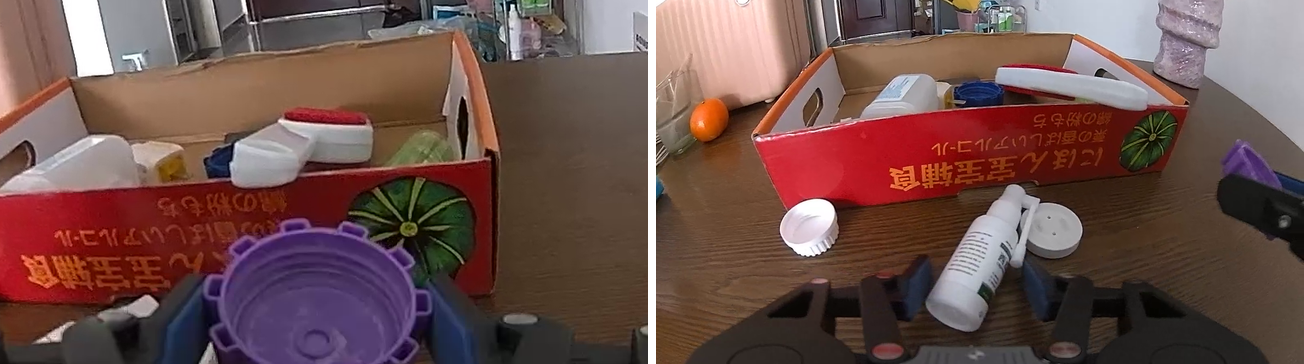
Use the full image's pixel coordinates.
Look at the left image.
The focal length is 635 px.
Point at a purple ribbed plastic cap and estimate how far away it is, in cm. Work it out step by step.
Location: (320, 330)
Edges: (210, 310), (422, 327)
Span in the image = √((422 - 210)² + (327 - 310)²) = 213 px
True span ≈ 4.2 cm
Depth = focal length · true span / span in the image = 635 · 4.2 / 213 = 12.5 cm
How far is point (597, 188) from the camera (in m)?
0.350
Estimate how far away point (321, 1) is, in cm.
485.1
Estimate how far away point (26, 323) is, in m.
0.304
